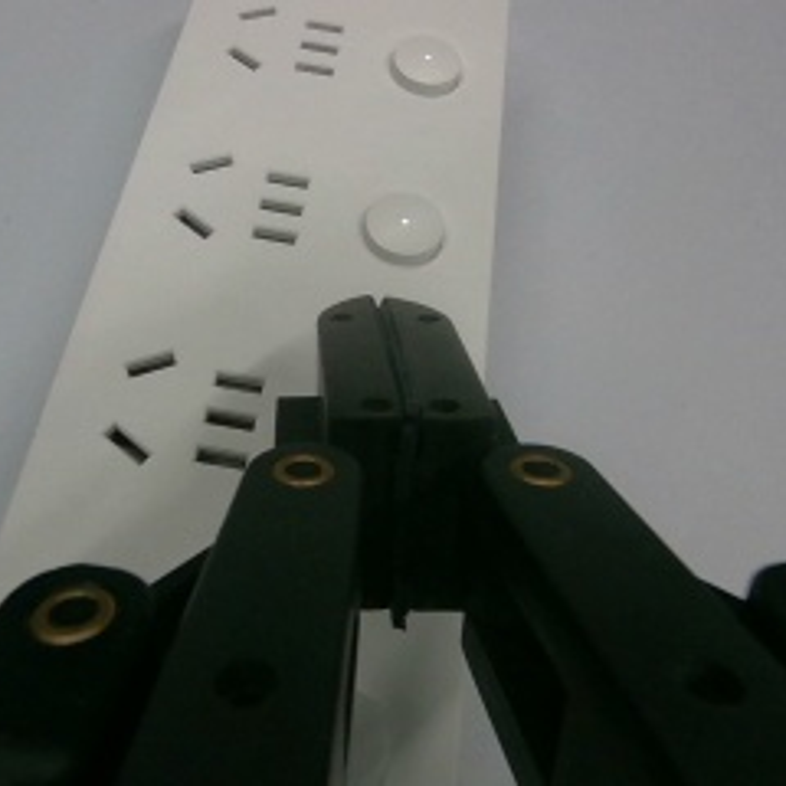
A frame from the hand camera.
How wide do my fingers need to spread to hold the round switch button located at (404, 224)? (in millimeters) approx. 14 mm
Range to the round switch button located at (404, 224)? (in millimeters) approx. 128 mm
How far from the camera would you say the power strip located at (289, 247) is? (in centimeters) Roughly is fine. approx. 13 cm
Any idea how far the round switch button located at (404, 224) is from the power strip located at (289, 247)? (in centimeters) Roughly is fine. approx. 2 cm
